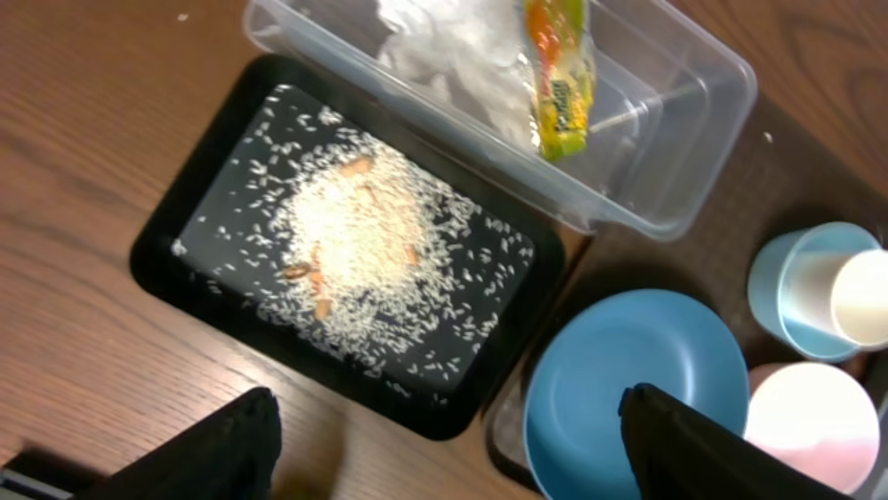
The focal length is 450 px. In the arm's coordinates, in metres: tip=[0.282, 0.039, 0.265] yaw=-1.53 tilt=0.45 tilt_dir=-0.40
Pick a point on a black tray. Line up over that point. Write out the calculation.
Black tray: at (458, 409)
Spot straight below the gripper: (377, 273)
Error right in the picture ≈ 0.067 m
Error up in the picture ≈ -0.114 m
Picture right, in the arm's axes = (cos(yaw), sin(yaw)) = (cos(-1.53), sin(-1.53)) = (0.041, -0.999)
Picture up, in the arm's axes = (-sin(yaw), cos(yaw)) = (0.999, 0.041)
Move = error right * picture right + error up * picture up = 0.067 * (0.041, -0.999) + (-0.114) * (0.999, 0.041) = (-0.111, -0.072) m
Goal = tip + move = (0.282, 0.039) + (-0.111, -0.072) = (0.171, -0.033) m
Distance to move = sqrt((-0.111)^2 + (-0.072)^2) = 0.132 m
Lined up before moving (within 0.02 m)? 0.132 >= 0.02, so no
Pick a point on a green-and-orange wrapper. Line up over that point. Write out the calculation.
Green-and-orange wrapper: at (557, 70)
Spot straight below the gripper: (377, 273)
Error right in the picture ≈ 0.126 m
Error up in the picture ≈ 0.154 m
Picture right, in the arm's axes = (cos(yaw), sin(yaw)) = (cos(-1.53), sin(-1.53)) = (0.041, -0.999)
Picture up, in the arm's axes = (-sin(yaw), cos(yaw)) = (0.999, 0.041)
Move = error right * picture right + error up * picture up = 0.126 * (0.041, -0.999) + 0.154 * (0.999, 0.041) = (0.159, -0.120) m
Goal = tip + move = (0.282, 0.039) + (0.159, -0.120) = (0.441, -0.081) m
Distance to move = sqrt(0.159^2 + (-0.120)^2) = 0.199 m
Lined up before moving (within 0.02 m)? 0.199 >= 0.02, so no
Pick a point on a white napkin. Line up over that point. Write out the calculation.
White napkin: at (444, 40)
Spot straight below the gripper: (377, 273)
Error right in the picture ≈ 0.047 m
Error up in the picture ≈ 0.176 m
Picture right, in the arm's axes = (cos(yaw), sin(yaw)) = (cos(-1.53), sin(-1.53)) = (0.041, -0.999)
Picture up, in the arm's axes = (-sin(yaw), cos(yaw)) = (0.999, 0.041)
Move = error right * picture right + error up * picture up = 0.047 * (0.041, -0.999) + 0.176 * (0.999, 0.041) = (0.178, -0.040) m
Goal = tip + move = (0.282, 0.039) + (0.178, -0.040) = (0.460, -0.001) m
Distance to move = sqrt(0.178^2 + (-0.040)^2) = 0.182 m
Lined up before moving (within 0.02 m)? 0.182 >= 0.02, so no
